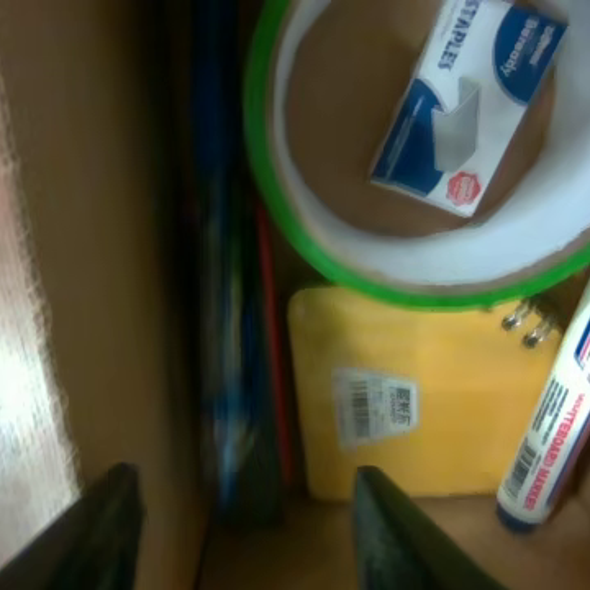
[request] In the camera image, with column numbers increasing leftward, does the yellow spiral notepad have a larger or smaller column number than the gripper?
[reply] smaller
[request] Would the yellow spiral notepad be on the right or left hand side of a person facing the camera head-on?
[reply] left
